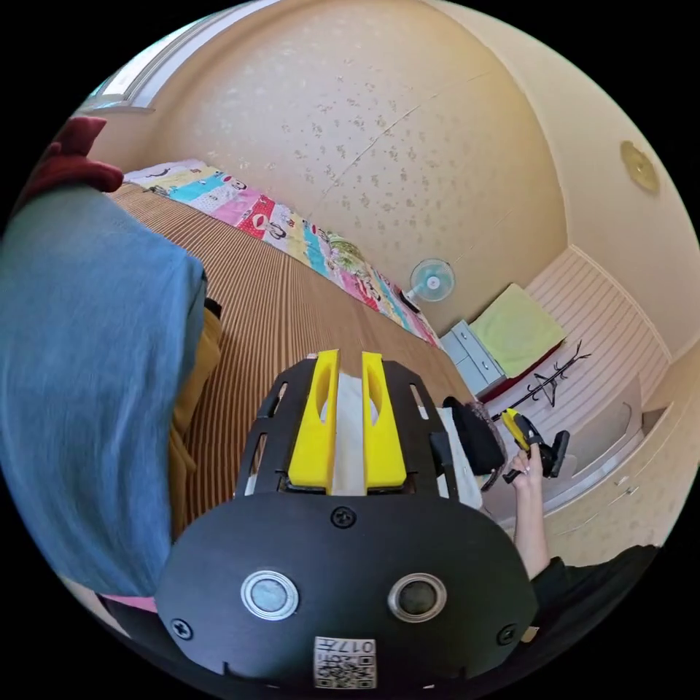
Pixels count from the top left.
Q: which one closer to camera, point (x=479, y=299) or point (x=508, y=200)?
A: Should be point (x=508, y=200).
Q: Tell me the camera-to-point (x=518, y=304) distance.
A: Point (x=518, y=304) sits about 7.2 ft away.
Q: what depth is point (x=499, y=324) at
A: Looks like 7.8 ft.
